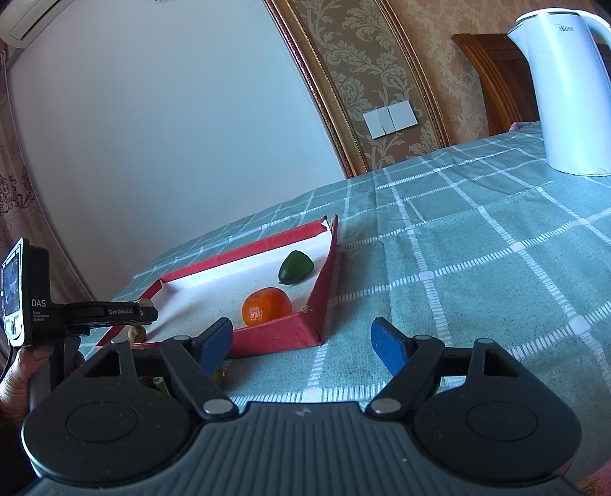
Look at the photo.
physical length of the green fruit at pixel (298, 266) ... 4 centimeters
width (the green fruit at pixel (298, 266)) ... 3 centimeters
farther object (the wooden headboard | the orange) ... the wooden headboard
